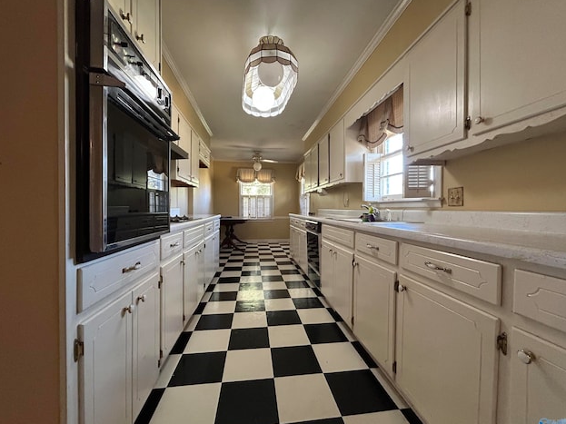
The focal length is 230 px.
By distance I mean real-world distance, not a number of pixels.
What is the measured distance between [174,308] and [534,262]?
1765 mm

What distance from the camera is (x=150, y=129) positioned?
112 cm

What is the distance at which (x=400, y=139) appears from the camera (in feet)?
7.32

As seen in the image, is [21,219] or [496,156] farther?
[496,156]

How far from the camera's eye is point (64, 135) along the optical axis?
25.2 inches

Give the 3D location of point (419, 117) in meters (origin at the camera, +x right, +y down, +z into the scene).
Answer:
(0.84, -0.58, 1.40)

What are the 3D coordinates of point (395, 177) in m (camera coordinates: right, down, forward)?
(1.13, -0.34, 2.26)

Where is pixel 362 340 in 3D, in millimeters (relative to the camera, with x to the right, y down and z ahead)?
(546, 879, 1542)

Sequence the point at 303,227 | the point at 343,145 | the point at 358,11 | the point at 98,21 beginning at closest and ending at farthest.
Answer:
the point at 98,21 → the point at 358,11 → the point at 343,145 → the point at 303,227

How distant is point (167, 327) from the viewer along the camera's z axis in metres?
1.41

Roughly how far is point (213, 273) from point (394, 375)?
2579 millimetres

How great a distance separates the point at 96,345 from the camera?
73cm

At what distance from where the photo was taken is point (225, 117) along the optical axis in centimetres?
403

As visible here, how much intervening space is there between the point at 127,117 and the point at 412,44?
5.64 feet

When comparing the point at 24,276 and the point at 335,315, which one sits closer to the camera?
the point at 24,276

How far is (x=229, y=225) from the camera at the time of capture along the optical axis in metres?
6.02

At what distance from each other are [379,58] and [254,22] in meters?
1.14

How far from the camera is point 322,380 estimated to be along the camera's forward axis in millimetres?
1330

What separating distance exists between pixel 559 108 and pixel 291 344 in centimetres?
184

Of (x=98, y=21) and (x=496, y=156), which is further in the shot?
(x=496, y=156)

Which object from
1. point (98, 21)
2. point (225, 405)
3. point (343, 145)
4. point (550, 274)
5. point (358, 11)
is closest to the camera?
point (550, 274)

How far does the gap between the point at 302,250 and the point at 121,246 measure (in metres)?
2.77

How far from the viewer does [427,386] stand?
0.94 metres
